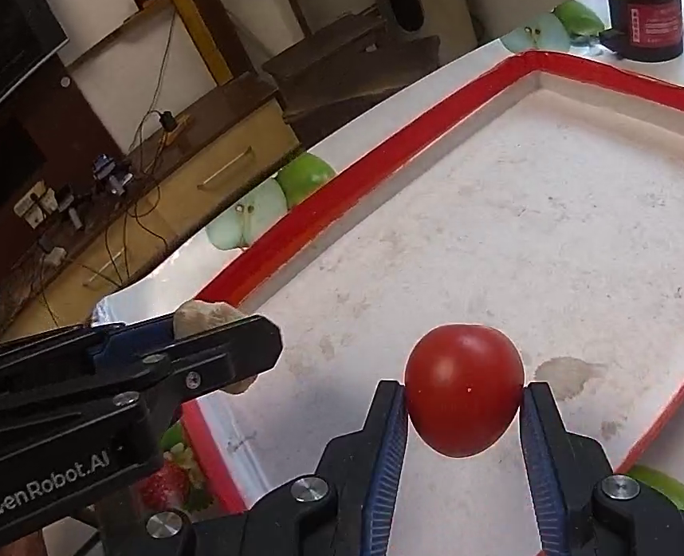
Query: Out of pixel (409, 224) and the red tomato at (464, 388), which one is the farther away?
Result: Pixel (409, 224)
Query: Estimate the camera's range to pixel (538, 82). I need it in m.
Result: Around 0.299 m
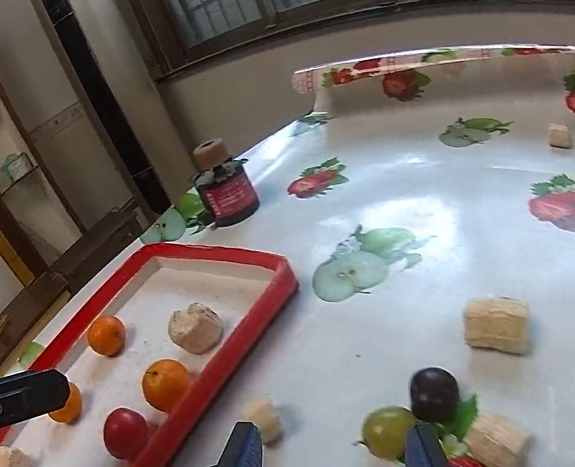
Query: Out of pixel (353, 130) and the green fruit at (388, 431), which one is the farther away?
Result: Pixel (353, 130)
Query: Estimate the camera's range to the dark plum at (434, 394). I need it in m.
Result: Around 0.181 m
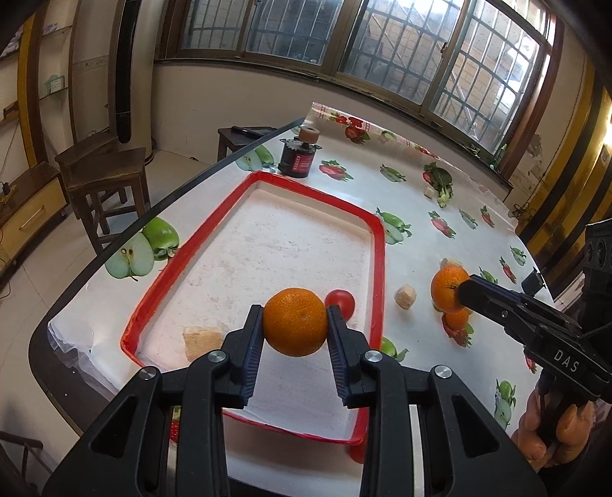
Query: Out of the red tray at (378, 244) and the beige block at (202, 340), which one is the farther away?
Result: The red tray
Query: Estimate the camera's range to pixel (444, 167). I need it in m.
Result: Around 0.586 m
